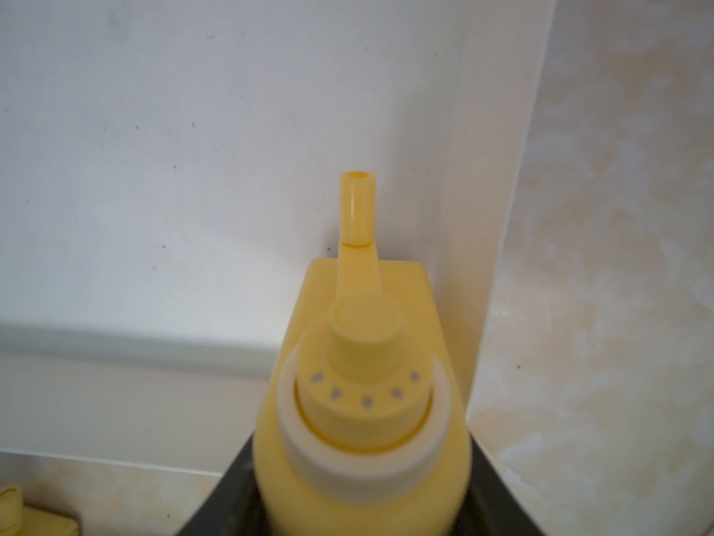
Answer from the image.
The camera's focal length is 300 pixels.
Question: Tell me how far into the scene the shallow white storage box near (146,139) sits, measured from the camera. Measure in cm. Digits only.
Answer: 12.1

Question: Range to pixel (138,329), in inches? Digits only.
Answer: 5.8

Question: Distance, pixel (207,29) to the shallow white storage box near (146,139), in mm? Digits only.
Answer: 47

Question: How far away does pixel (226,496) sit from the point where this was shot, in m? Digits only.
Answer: 0.064

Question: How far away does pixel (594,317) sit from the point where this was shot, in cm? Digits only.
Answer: 13.8

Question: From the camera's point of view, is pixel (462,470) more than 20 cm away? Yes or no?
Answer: No.

